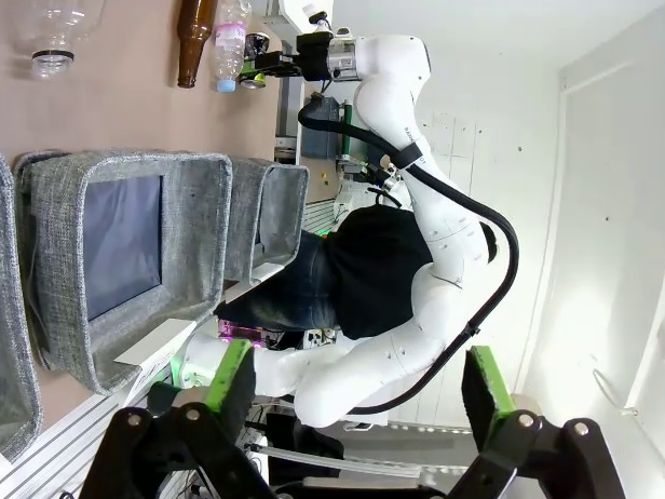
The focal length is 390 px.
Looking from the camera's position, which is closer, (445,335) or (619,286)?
(445,335)

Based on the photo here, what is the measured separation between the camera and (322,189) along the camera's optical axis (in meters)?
2.270

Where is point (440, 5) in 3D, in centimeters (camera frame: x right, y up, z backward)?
(89.4, 202.0, -272.3)

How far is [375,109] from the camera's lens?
59.9cm

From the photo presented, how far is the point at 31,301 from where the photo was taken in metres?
0.281

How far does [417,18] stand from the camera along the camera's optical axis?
3036 millimetres

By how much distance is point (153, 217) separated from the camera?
0.508 m

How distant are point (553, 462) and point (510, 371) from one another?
4.471 m

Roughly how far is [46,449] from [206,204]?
464mm

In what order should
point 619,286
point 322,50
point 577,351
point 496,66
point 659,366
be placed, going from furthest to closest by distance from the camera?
point 496,66 > point 577,351 > point 619,286 > point 659,366 > point 322,50

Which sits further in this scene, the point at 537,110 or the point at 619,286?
the point at 537,110

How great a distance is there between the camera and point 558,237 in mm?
3369

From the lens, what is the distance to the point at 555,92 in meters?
3.286

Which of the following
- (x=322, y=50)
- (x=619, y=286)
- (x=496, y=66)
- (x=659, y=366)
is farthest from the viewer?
(x=496, y=66)

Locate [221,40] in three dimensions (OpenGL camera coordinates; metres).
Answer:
(-0.185, 0.349, -0.572)

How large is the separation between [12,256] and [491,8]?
3402mm

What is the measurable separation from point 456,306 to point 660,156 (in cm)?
242.6

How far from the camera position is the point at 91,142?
369 mm

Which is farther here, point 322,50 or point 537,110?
point 537,110

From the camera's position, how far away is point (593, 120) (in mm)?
2746

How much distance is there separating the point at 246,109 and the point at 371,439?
3551 mm

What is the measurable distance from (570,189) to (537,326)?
147.6 centimetres

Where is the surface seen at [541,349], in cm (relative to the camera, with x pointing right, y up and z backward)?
(210.3, -100.0, -346.8)
